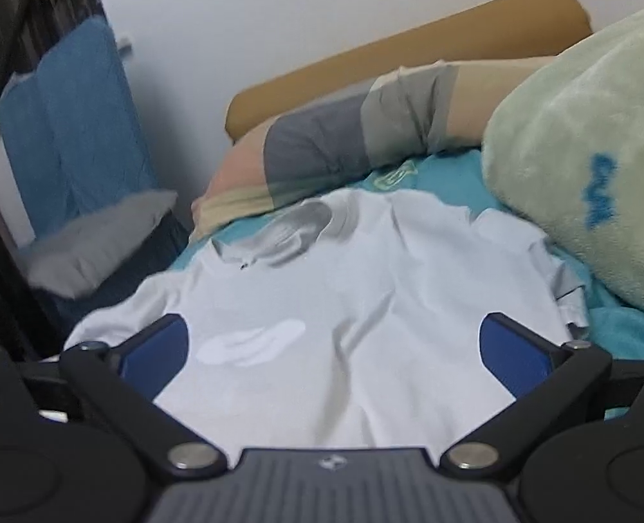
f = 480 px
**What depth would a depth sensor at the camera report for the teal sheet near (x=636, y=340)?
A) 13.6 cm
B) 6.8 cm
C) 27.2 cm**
C

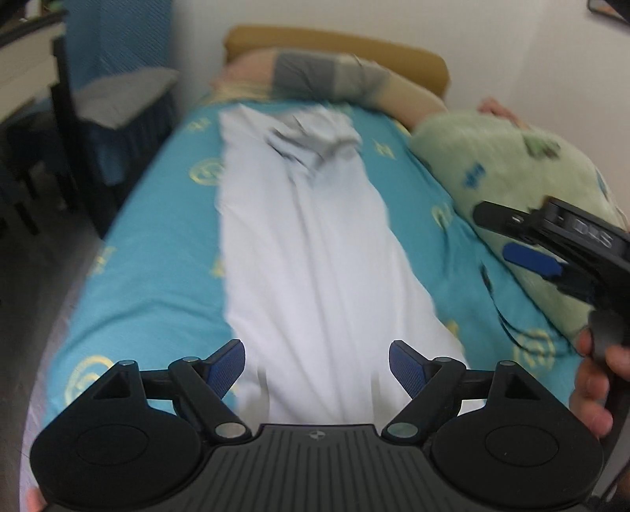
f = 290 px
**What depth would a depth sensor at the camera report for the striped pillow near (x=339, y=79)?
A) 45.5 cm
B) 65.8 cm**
B

